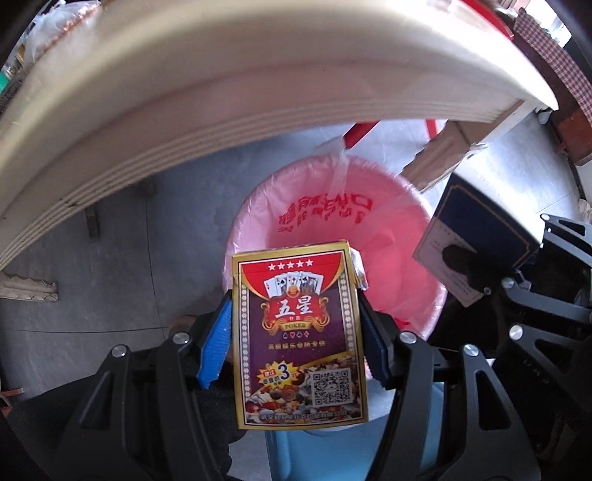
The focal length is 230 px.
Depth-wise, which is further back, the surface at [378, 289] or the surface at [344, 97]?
the surface at [378, 289]
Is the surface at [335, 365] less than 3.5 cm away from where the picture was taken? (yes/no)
no
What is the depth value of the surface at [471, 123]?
24.4 cm
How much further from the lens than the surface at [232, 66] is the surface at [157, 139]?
3.7 cm
